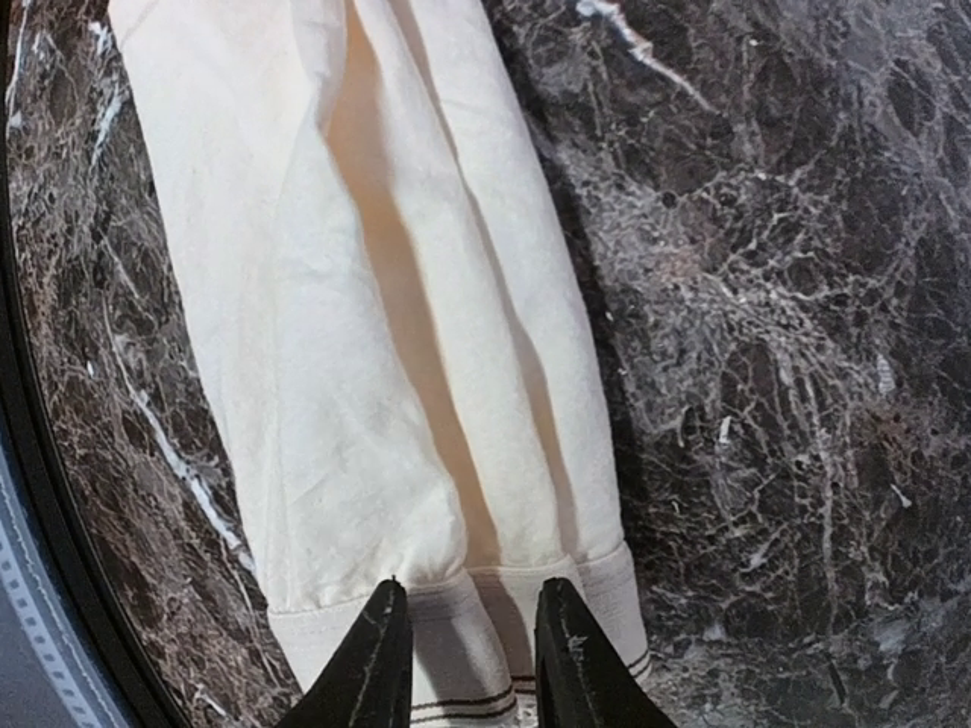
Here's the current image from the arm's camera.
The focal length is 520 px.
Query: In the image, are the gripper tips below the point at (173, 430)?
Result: yes
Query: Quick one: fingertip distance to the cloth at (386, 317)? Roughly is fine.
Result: 6 cm
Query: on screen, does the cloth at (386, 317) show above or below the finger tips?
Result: above
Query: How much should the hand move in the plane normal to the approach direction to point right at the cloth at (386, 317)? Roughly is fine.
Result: left: 2 cm; up: 5 cm
